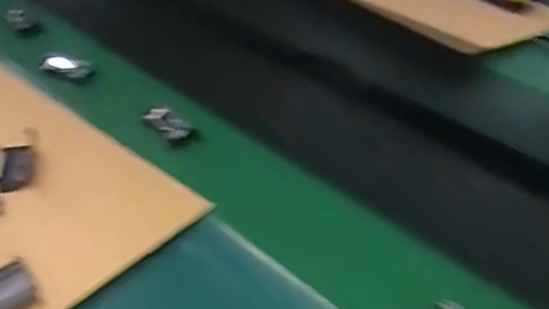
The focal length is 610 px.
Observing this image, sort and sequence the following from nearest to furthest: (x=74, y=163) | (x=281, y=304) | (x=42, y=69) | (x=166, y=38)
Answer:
(x=281, y=304) → (x=74, y=163) → (x=42, y=69) → (x=166, y=38)

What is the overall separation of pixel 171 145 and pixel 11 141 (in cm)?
17.7

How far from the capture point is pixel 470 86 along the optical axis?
0.916m

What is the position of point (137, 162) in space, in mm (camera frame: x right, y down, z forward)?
(-146, 9, 639)

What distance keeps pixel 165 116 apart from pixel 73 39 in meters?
0.377

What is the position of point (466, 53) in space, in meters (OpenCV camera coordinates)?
(0.281, -0.148, 0.917)

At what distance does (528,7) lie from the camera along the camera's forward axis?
1054 mm

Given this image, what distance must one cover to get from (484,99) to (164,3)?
0.539m

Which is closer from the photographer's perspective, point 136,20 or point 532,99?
point 532,99

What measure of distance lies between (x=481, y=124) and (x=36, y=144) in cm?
62.2

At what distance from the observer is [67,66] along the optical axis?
803 mm

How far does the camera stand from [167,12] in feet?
3.383

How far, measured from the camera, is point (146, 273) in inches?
20.50

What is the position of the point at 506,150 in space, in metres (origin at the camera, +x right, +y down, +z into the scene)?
(0.330, -0.006, 0.894)

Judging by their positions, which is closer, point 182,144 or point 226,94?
point 182,144

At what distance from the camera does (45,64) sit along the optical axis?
2.655ft

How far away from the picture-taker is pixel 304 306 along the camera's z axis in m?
0.502

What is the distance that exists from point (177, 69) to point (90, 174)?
1.362 feet

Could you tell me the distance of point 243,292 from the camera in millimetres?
501

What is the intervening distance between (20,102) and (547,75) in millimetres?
719

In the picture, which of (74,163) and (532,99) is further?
(532,99)

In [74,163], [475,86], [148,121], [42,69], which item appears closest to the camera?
[74,163]

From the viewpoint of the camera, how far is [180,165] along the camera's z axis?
27.37 inches
